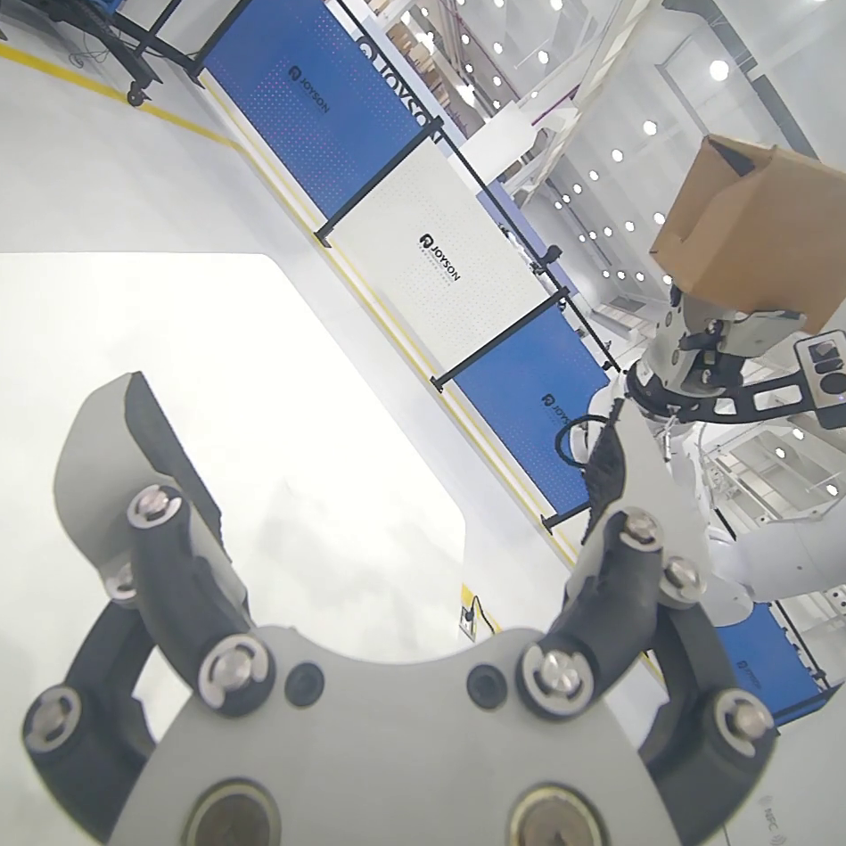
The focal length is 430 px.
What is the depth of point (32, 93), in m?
1.45
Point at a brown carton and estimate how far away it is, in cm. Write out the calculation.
Position in the image: (764, 228)
Edge pixels: (747, 311), (809, 157)
Span in the image = sqrt((809 - 747)^2 + (311 - 157)^2) = 166 px
Real span: about 8.0 cm
Depth = focal length * real span / span in the image = 430 * 8.0 / 166 = 20.7 cm
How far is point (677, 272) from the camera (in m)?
0.25
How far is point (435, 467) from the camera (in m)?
2.55
